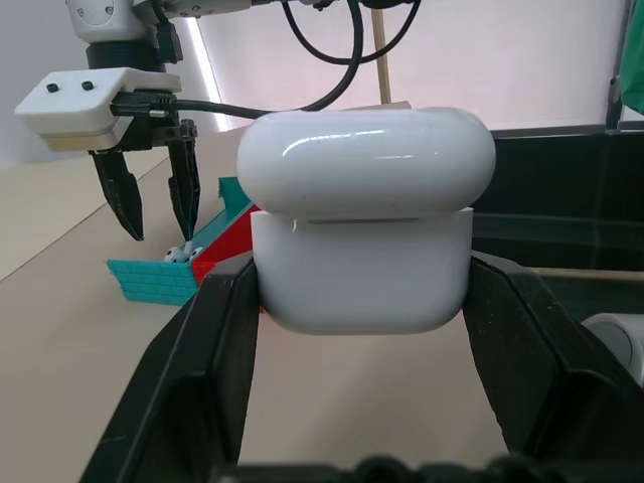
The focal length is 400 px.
(1) What distance is there between point (x=44, y=238) and point (x=600, y=341)? Use m.
Solution: ~0.446 m.
(2) Point (x=366, y=234) closer than 0.2 m to the lens? True or false?
Solution: True.
(3) How far into the scene is point (x=524, y=283), counting from the camera? Use m.
Solution: ~0.073 m.
(4) Checking: how far is point (x=223, y=351) from my camera right now? Use m.
Solution: ~0.064 m.
(5) Where along the depth axis is point (x=338, y=195), counting from the camera? Use m.
Solution: ~0.071 m.
